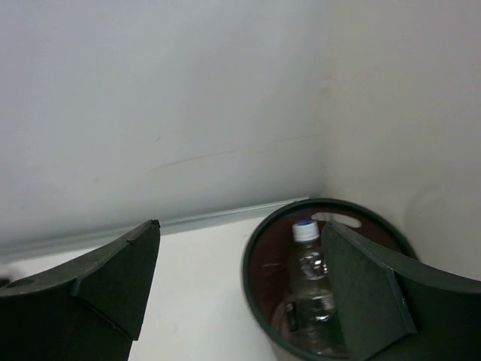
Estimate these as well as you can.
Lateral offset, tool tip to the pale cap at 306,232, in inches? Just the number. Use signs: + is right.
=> 3.2
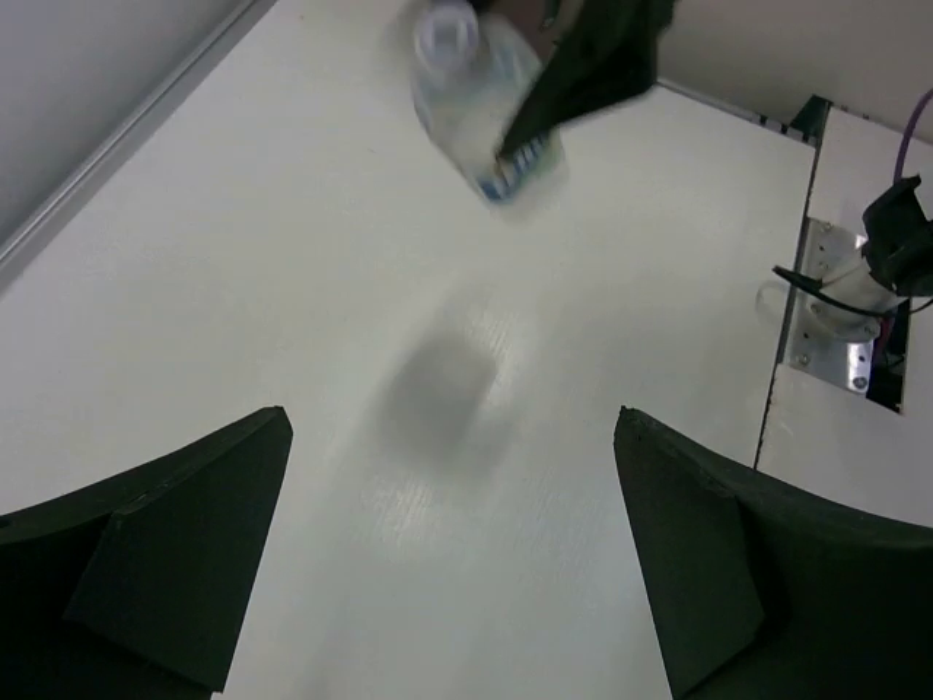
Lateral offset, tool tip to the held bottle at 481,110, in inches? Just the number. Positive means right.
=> 0.5
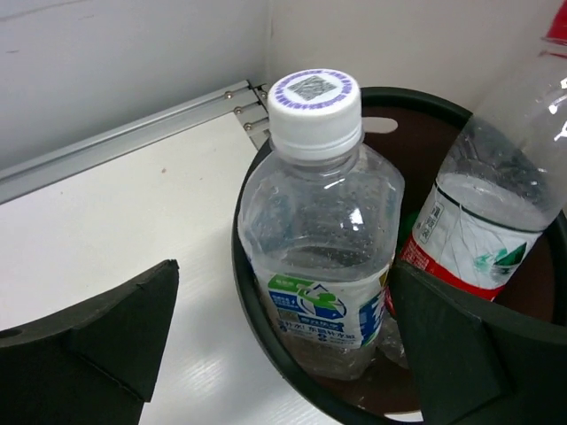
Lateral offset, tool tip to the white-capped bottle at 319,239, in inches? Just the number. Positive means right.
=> 0.6
